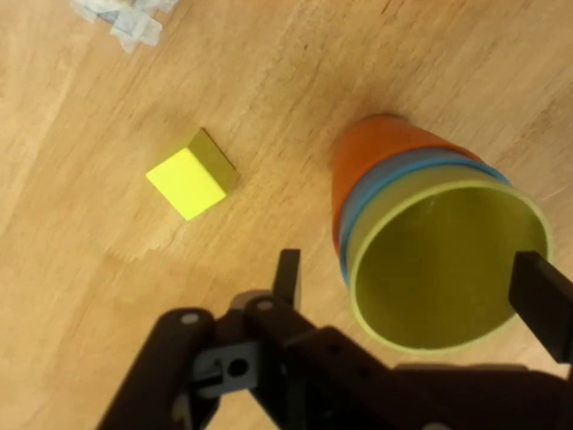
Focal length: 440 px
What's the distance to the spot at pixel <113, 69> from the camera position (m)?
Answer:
Looks like 0.238 m.
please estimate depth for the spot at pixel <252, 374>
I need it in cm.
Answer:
That's 11.8 cm.
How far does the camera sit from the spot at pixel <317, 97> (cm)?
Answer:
I'd say 24.7 cm.
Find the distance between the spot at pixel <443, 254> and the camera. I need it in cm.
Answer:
22.0 cm from the camera.
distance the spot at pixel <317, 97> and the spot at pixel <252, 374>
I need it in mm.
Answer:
They're about 172 mm apart.
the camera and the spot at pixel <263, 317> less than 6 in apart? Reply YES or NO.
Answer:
YES
